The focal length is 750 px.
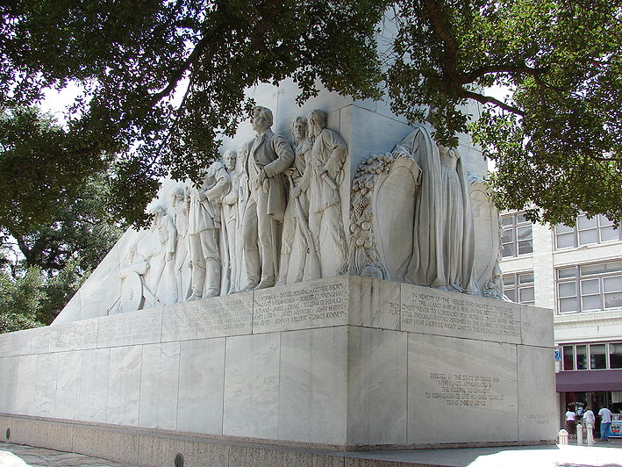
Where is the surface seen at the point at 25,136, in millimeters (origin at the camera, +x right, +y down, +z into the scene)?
(-3826, -1301, 9985)

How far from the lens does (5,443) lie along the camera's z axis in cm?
1598

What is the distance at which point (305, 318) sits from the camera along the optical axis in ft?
34.0

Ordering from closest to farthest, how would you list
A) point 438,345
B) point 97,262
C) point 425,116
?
point 438,345 → point 425,116 → point 97,262

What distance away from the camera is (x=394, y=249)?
1125cm

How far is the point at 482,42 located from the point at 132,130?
522 cm

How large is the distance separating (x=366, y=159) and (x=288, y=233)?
1.79 m

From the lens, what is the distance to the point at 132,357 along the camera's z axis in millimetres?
13983

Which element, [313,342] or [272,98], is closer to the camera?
[313,342]

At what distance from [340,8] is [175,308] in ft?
19.8

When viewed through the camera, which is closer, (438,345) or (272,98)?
(438,345)

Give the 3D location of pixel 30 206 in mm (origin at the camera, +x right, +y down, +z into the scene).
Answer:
(-3679, -351, 9752)

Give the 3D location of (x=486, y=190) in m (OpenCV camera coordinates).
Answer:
(3.01, -0.74, 12.85)

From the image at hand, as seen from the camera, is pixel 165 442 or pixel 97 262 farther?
pixel 97 262

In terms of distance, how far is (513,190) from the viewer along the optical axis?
12.3m

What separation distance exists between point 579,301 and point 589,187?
933 inches

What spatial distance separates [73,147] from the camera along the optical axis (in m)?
9.83

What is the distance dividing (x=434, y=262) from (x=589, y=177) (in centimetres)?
281

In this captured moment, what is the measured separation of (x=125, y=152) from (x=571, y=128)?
21.4ft

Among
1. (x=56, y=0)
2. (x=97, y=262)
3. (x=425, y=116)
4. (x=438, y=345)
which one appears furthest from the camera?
(x=97, y=262)

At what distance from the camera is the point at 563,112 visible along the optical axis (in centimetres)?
1123

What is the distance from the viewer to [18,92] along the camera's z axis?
33.2 feet

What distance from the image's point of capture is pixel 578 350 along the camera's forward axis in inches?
1329
